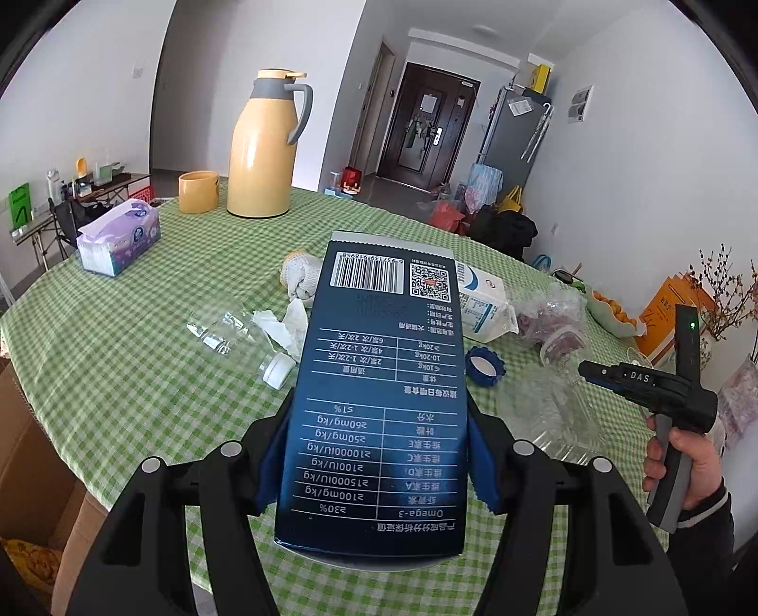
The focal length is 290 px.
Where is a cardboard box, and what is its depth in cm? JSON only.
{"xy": [488, 315], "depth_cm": 35.6}
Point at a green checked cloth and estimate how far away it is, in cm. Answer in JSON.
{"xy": [161, 396], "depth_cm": 20.7}
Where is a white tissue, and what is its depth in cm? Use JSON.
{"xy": [288, 332], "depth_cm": 27.4}
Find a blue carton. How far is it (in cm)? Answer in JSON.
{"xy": [377, 467], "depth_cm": 8.1}
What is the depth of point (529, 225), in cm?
170.9
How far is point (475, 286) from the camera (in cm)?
35.2
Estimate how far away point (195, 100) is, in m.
2.23
